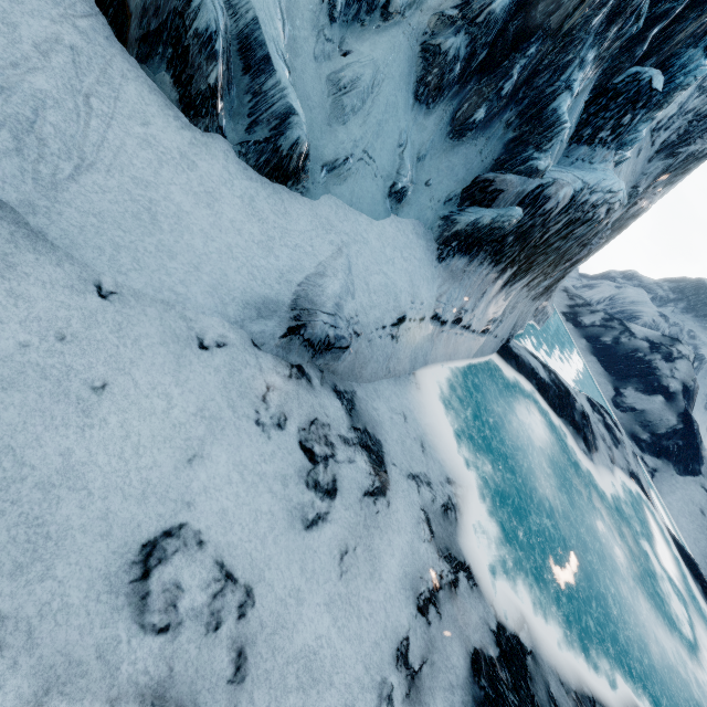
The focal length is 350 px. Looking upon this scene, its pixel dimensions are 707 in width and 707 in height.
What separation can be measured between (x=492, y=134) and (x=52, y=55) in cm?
841

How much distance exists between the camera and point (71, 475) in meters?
3.16

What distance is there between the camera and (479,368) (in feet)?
43.1

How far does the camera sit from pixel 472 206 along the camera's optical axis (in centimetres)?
905

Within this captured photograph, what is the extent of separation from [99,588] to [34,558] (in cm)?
54

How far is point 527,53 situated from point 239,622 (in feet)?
36.2

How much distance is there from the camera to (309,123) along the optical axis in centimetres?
654

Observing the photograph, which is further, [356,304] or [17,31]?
[356,304]

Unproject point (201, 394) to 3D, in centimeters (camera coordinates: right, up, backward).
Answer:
(-187, -51, -436)

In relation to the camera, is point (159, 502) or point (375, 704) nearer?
point (159, 502)

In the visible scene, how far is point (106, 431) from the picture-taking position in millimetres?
3516

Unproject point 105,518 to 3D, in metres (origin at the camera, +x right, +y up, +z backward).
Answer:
(-2.22, -1.48, -3.16)

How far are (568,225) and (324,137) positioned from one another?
25.6 ft

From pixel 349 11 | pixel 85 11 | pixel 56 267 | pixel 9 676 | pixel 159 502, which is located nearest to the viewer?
pixel 9 676

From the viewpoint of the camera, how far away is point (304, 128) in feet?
18.6

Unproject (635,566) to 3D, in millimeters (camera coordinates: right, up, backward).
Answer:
(11421, -8605, -14305)

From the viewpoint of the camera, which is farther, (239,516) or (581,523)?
(581,523)

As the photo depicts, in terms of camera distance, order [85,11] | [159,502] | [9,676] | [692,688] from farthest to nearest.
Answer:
[692,688], [85,11], [159,502], [9,676]

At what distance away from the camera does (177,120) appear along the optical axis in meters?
5.09

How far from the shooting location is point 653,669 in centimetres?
1107

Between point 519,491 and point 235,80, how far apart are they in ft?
39.2

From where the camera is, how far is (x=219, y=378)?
15.1 feet

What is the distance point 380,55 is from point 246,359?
654 centimetres
